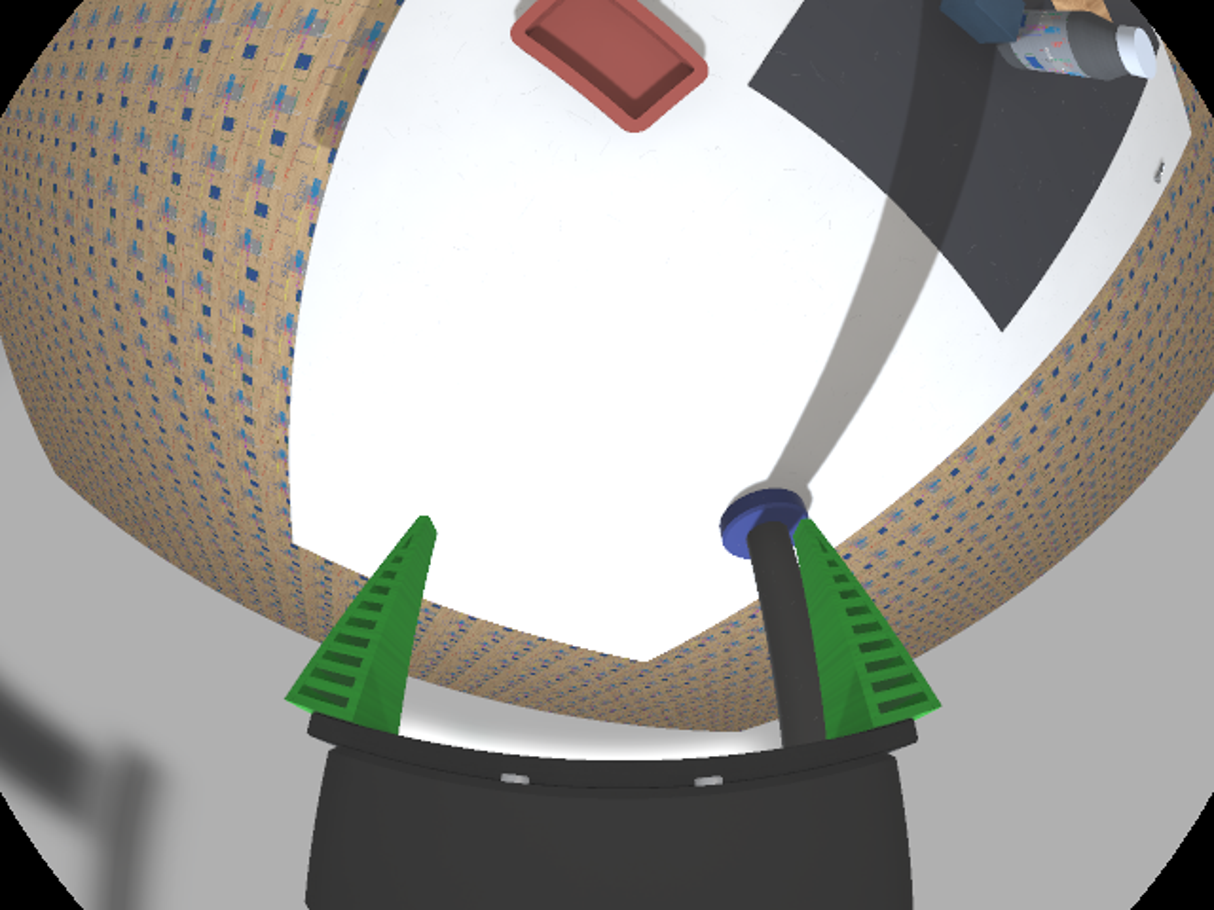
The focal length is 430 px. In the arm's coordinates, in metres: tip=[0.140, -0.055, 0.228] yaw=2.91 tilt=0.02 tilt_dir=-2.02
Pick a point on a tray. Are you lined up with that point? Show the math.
Tray: at (613, 55)
Where the gripper would land: (615, 285)
Error right in the picture: about 0.001 m
Error up in the picture: about 0.144 m
Picture right, in the arm's axes = (cos(yaw), sin(yaw)) = (cos(2.91), sin(2.91)) = (-0.973, 0.230)
Picture up, in the arm's axes = (-sin(yaw), cos(yaw)) = (-0.230, -0.973)
Move = error right * picture right + error up * picture up = 0.001 * (-0.973, 0.230) + 0.144 * (-0.230, -0.973) = (-0.034, -0.140) m
Goal = tip + move = (0.140, -0.055) + (-0.034, -0.140) = (0.106, -0.195) m
Distance to move = sqrt((-0.034)^2 + (-0.140)^2) = 0.144 m
Lined up (within 0.02 m)? 0.144 >= 0.02, so no
